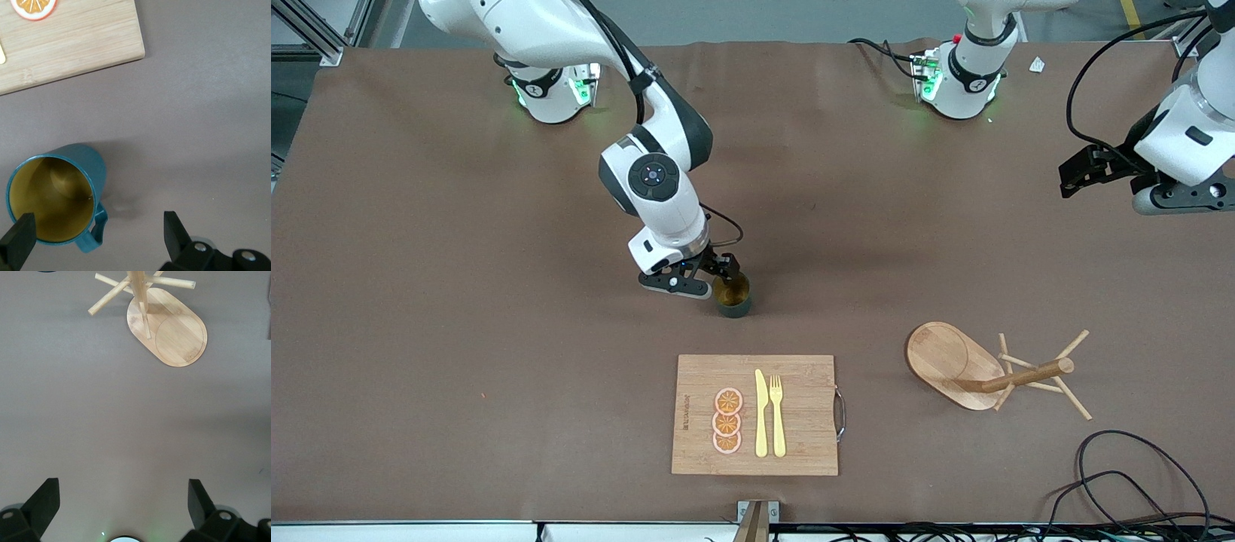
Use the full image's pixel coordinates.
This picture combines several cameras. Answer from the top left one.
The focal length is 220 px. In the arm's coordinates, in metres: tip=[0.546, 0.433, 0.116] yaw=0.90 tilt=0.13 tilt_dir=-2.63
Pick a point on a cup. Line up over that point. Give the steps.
Cup: at (53, 197)
Spot straight below the gripper: (116, 177)
Gap right in the picture ≈ -0.072 m
Gap up in the picture ≈ -0.019 m
Picture right, in the arm's axes = (cos(yaw), sin(yaw)) = (cos(0.90), sin(0.90)) = (0.622, 0.783)
Picture up, in the arm's axes = (-sin(yaw), cos(yaw)) = (-0.783, 0.622)
Move = gap right × picture right + gap up × picture up = -0.072 × (0.622, 0.783) + (-0.019) × (-0.783, 0.622) = (-0.030, -0.068) m
Goal = tip + move = (0.546, 0.433) + (-0.030, -0.068) = (0.516, 0.365) m
Distance to move = √((-0.030)² + (-0.068)²) = 0.074 m
Lined up already (within 0.02 m)? 0.074 ≥ 0.02, so no
